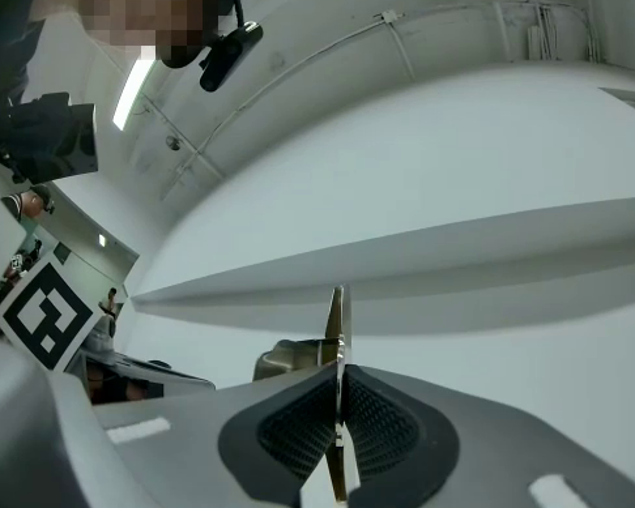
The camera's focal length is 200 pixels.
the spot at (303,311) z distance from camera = 0.595 metres
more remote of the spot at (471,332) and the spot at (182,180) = the spot at (182,180)
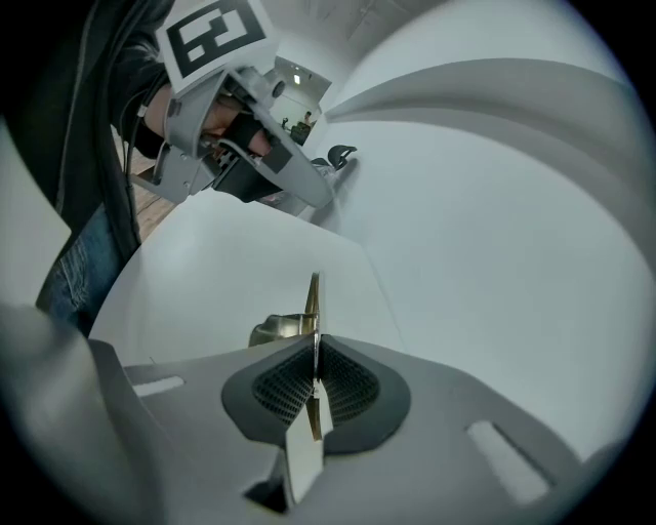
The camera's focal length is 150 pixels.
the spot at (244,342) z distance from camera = 0.199 metres
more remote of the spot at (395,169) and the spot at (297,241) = the spot at (395,169)
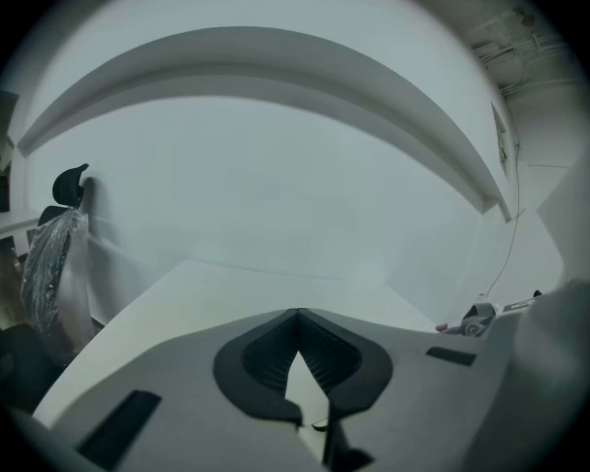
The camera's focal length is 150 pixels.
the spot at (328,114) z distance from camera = 0.398 metres
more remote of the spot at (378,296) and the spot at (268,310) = the spot at (378,296)
